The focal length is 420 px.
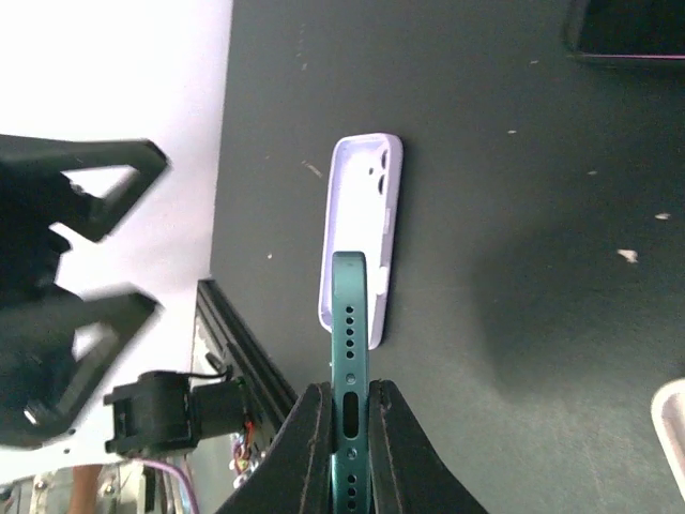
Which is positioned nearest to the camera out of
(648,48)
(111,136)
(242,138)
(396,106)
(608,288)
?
(648,48)

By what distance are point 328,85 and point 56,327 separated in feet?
0.98

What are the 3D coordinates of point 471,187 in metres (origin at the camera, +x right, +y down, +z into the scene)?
(0.073, -0.038, 0.228)

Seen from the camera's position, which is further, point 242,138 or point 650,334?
point 242,138

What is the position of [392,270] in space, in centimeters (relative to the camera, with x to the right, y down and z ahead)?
(3.7, 0.8, 28.7)

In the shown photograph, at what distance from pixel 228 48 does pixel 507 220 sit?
24.41 inches

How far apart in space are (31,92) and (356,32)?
0.50 metres

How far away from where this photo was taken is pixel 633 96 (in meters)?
0.16

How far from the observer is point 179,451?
45.0 cm

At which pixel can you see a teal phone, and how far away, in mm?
(350, 322), 88 mm

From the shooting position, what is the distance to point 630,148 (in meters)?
0.16

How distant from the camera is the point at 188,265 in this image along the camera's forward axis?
754mm

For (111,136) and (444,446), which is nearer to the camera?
(444,446)

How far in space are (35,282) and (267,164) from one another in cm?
31.5

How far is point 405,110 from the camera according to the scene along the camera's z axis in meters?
0.28

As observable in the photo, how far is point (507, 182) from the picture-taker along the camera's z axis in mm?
208

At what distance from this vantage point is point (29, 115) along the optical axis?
0.57 metres

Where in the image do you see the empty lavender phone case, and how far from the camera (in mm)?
[363, 209], 312 mm

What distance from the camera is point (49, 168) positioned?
180mm
